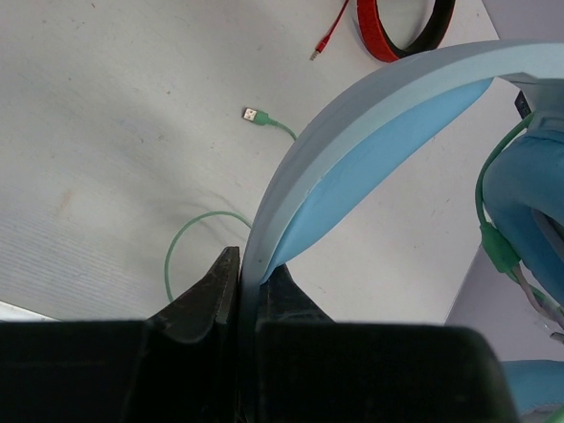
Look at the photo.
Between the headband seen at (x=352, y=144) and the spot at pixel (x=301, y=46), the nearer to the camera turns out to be the headband seen at (x=352, y=144).
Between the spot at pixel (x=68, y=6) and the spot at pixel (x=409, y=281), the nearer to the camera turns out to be the spot at pixel (x=68, y=6).
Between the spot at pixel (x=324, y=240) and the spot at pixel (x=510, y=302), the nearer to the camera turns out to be the spot at pixel (x=324, y=240).
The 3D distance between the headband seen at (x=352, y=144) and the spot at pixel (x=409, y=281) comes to 24.0 in.
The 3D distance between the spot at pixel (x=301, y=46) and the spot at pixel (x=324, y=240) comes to 9.9 in.
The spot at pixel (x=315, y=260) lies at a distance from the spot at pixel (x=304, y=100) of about 8.4 in.
